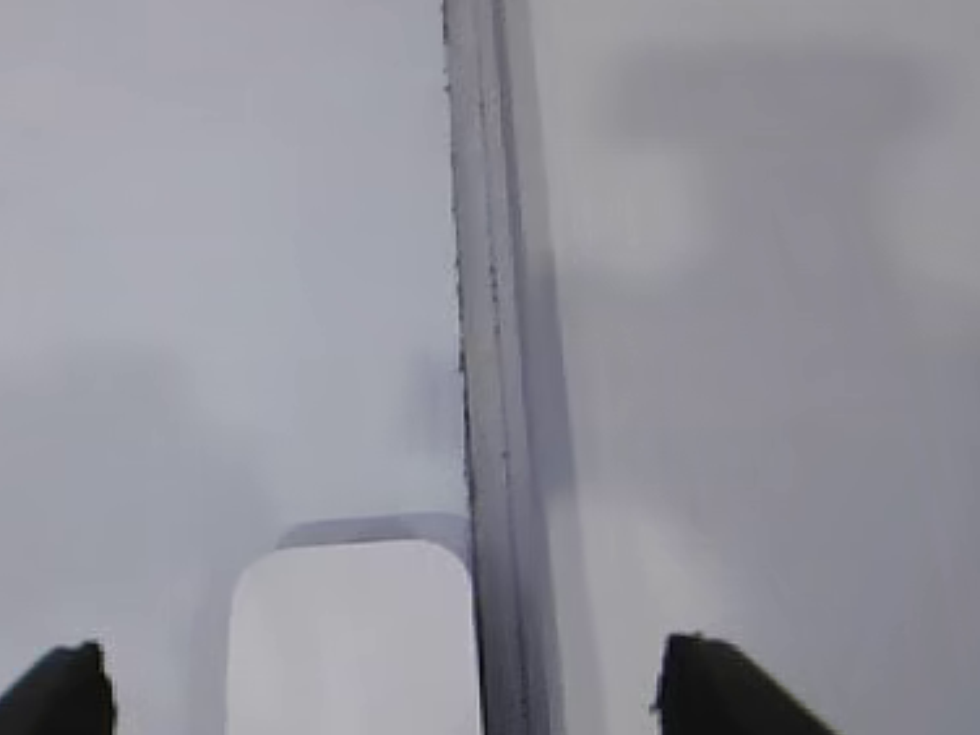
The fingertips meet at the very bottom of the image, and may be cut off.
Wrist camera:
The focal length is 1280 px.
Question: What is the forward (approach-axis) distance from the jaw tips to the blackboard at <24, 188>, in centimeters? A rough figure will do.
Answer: To be level with the blackboard at <24, 188>, the gripper must still advance 33 cm.

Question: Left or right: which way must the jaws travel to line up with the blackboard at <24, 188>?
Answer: For alignment with the blackboard at <24, 188>, the direction of travel is left.

